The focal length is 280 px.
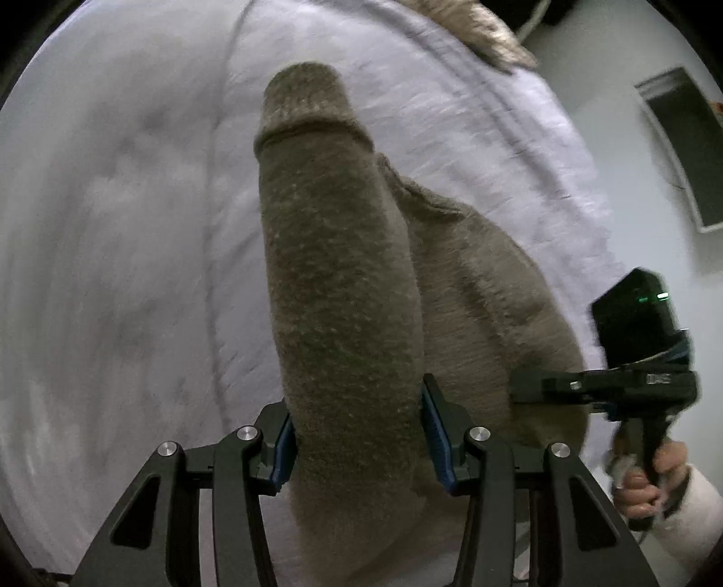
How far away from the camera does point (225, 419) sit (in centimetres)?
14.4

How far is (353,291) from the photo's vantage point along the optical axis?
84 millimetres

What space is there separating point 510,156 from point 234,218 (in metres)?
0.35

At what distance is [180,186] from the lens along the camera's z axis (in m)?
0.15

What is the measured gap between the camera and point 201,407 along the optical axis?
141 mm

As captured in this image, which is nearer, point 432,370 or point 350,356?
point 350,356

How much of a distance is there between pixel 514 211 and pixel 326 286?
29.7cm

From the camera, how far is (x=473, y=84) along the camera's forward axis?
27.5 cm

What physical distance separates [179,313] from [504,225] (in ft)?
1.03

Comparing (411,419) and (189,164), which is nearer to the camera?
(411,419)

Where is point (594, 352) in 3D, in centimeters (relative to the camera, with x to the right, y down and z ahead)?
(36.6, 7.4, 32.3)

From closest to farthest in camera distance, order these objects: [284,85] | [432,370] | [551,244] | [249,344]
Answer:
1. [284,85]
2. [432,370]
3. [249,344]
4. [551,244]

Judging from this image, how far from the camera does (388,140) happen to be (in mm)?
222

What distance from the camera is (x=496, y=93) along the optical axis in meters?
0.29

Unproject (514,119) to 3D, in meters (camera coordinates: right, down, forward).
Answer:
(0.228, -0.279, 0.302)

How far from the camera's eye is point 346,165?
0.09m

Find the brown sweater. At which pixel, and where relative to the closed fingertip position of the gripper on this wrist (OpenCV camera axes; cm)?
(348,289), offset (-0.4, -4.0, -4.7)

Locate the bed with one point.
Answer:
(113, 225)

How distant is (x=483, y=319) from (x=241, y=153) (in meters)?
0.20
